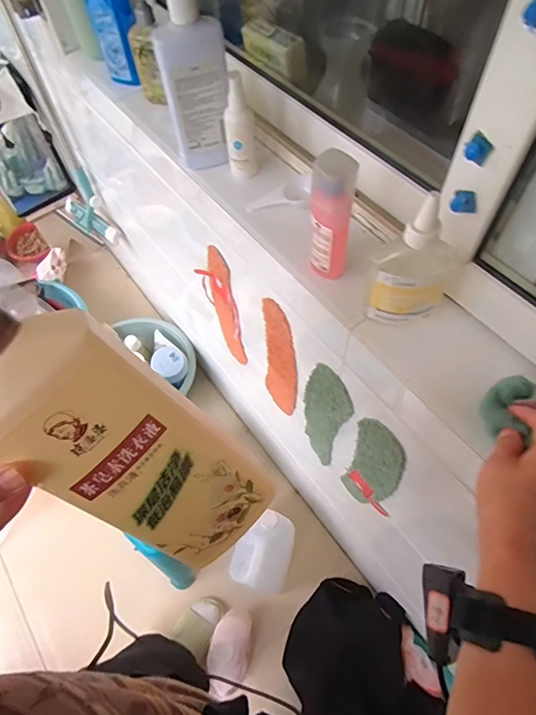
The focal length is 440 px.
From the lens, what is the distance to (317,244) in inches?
19.84

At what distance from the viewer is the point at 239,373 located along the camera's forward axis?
4.568ft

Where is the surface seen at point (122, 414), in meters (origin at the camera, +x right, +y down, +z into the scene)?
(-0.087, 0.034, 0.265)

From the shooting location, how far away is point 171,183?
1.526 meters

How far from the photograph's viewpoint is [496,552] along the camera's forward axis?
33.3 cm

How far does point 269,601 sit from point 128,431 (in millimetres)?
1115

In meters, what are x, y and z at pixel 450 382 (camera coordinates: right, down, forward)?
(0.234, 0.032, 0.569)

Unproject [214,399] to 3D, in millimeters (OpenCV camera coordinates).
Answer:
(-180, 141, 1487)

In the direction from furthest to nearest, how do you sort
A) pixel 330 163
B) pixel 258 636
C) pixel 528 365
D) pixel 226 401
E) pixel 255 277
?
pixel 255 277
pixel 226 401
pixel 258 636
pixel 528 365
pixel 330 163

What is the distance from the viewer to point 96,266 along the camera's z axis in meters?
1.783

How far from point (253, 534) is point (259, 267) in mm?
936

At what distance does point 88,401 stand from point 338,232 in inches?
13.14

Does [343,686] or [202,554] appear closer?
[202,554]

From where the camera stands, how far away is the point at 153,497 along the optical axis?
0.295m

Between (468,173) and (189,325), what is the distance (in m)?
1.134

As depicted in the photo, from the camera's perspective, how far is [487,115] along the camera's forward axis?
362mm

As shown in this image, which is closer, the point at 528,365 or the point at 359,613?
the point at 528,365

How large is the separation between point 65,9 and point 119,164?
0.863m

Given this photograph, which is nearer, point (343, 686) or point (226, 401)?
point (343, 686)

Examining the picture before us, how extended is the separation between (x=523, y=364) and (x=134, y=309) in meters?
1.511

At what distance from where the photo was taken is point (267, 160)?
652 mm

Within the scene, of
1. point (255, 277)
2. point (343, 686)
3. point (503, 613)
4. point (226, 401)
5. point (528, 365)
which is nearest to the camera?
point (503, 613)

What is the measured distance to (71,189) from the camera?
1566mm
